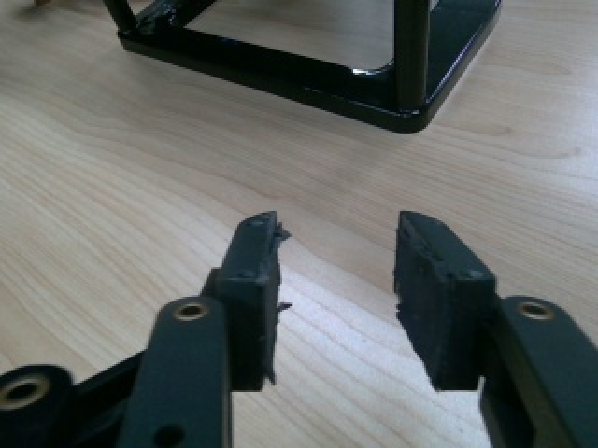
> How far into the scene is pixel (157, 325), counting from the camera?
0.067 metres.
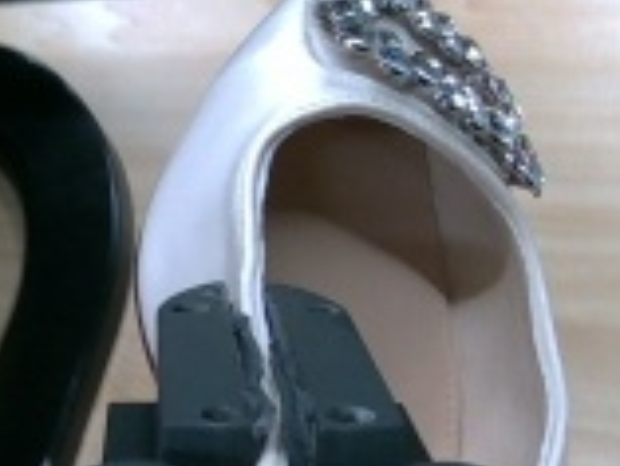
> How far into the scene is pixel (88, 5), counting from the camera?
0.398 metres.
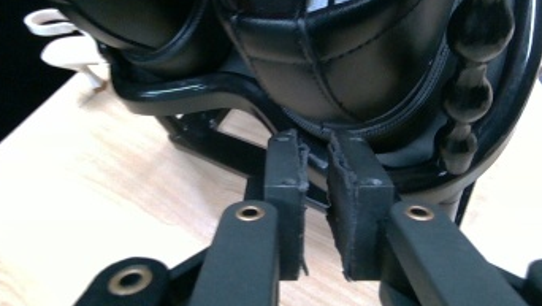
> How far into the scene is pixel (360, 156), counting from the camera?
0.089 metres.
